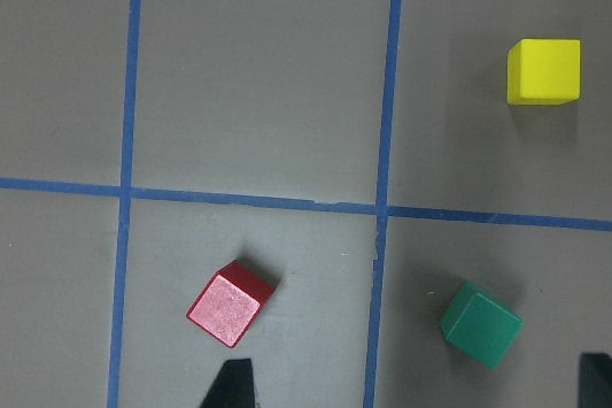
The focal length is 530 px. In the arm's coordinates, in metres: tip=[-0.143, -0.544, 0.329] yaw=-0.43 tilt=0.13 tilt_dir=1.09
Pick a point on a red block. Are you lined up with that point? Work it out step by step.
Red block: pixel (233, 298)
Where the gripper would land: (385, 243)
Offset right in the image ~ -0.128 m
Offset up in the image ~ -0.038 m
Image right, in the arm's axes = (cos(yaw), sin(yaw)) = (cos(-0.43), sin(-0.43)) = (0.909, -0.417)
Image up, in the arm's axes = (-sin(yaw), cos(yaw)) = (0.417, 0.909)
Move = offset right * image right + offset up * image up = -0.128 * (0.909, -0.417) + (-0.038) * (0.417, 0.909) = (-0.132, 0.019) m
New position = tip + move = (-0.143, -0.544) + (-0.132, 0.019) = (-0.275, -0.525) m
Distance to move = sqrt((-0.132)**2 + 0.019**2) = 0.133 m
Lined up (within 0.02 m)? 0.133 >= 0.02, so no
